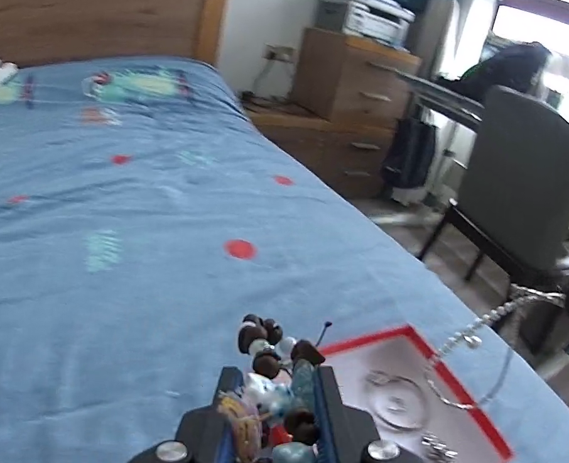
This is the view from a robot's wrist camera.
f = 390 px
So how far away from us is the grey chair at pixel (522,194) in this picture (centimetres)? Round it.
Around 94 centimetres

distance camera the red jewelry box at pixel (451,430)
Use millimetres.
Around 348 millimetres

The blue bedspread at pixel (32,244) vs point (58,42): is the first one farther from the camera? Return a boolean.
False

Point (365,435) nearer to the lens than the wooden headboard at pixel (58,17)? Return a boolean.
True

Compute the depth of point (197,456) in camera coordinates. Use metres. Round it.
Around 0.07 metres

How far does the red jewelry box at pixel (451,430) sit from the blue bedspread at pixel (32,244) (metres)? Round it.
Around 0.59 metres

